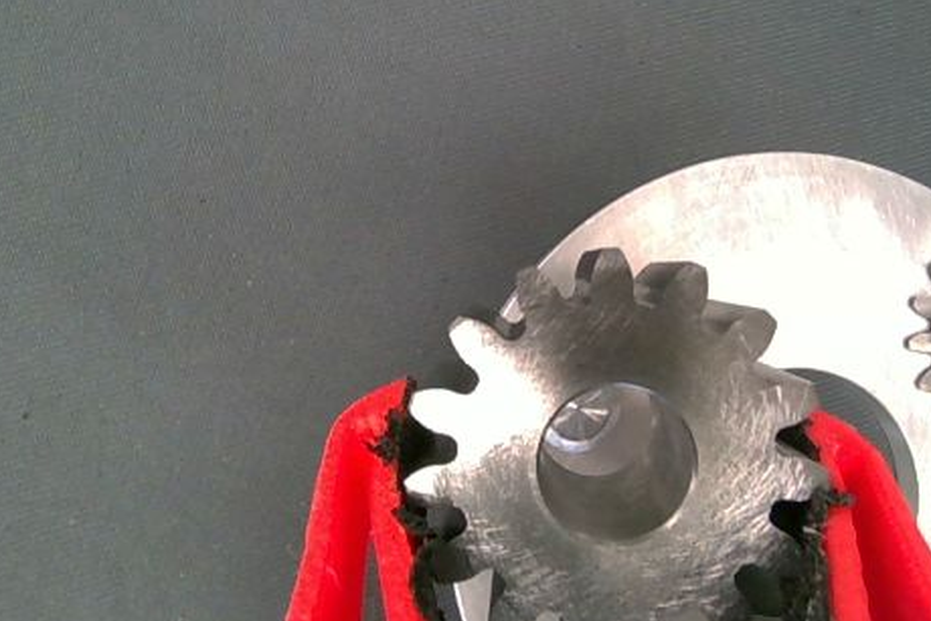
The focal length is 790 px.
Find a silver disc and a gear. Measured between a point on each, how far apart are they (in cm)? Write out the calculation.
Silver disc: pixel (816, 239), depth ≈ 14.9 cm
Gear: pixel (618, 476), depth ≈ 8.5 cm
Difference in the image plane ≈ 5.2 cm
Depth difference = 14.9 - 8.5 = 6.4 cm
Straight-line distance = √(difference in the image plane² + depth difference²) = √(5.2² + 6.4²) = 8.2 cm
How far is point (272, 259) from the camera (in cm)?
14.7
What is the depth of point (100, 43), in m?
0.145
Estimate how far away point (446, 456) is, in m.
0.079
